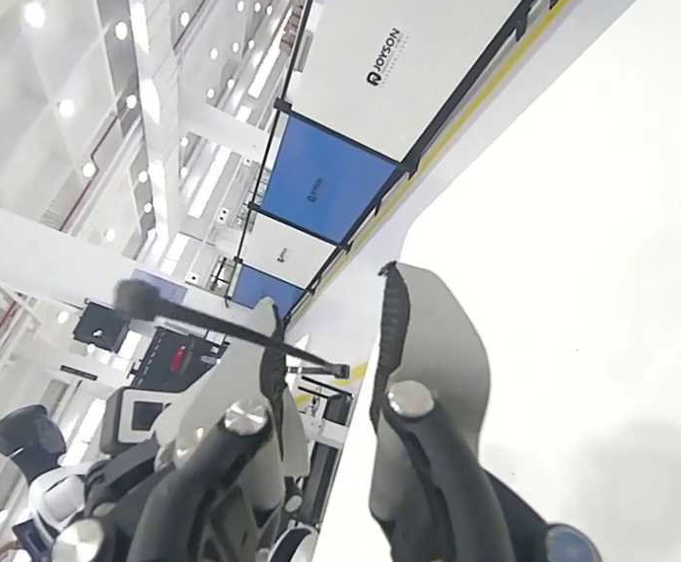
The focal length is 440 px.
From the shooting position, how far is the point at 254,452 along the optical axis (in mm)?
83

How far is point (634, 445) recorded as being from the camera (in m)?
0.213

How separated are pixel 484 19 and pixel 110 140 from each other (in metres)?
4.610

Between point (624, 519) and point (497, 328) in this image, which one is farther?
point (497, 328)

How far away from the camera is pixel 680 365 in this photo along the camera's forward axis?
0.681 ft

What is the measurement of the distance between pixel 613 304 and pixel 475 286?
0.556 ft

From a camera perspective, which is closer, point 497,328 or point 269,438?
point 269,438

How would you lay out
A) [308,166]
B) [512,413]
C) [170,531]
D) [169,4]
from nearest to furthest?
[170,531], [512,413], [308,166], [169,4]

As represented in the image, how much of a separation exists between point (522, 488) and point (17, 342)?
5393 millimetres

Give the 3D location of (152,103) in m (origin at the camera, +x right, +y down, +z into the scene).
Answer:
(-2.153, -2.022, 5.234)

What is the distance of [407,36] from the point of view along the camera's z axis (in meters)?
2.103

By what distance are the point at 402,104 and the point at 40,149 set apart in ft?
12.318

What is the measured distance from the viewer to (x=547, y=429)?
26.9cm

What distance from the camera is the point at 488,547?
2.42 inches

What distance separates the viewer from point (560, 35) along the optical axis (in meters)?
1.728

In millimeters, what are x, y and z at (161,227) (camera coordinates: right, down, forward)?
(-2289, -661, 5752)

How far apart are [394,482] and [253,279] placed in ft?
13.757

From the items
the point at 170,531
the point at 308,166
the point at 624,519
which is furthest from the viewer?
the point at 308,166

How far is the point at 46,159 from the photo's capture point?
4470 millimetres

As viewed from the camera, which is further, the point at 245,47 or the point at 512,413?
the point at 245,47

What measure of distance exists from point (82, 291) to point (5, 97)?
1.765m

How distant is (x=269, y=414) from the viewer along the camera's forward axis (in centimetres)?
8.9

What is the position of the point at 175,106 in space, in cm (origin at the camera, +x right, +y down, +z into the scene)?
(-194.3, -204.1, 539.0)
